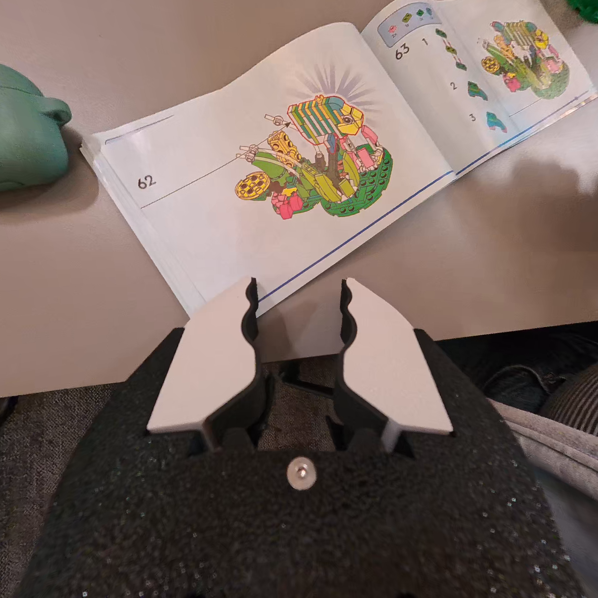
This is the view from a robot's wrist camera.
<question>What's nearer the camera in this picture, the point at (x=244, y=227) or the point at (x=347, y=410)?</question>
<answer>point at (x=347, y=410)</answer>
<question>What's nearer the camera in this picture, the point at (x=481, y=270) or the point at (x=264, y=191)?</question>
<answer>point at (x=264, y=191)</answer>
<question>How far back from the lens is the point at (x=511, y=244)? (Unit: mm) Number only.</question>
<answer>186</answer>
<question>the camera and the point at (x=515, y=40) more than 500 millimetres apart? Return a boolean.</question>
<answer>false</answer>
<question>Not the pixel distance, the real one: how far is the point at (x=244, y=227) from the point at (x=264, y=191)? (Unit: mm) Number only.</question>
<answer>27</answer>
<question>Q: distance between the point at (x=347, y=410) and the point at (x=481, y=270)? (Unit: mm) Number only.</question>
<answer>165</answer>
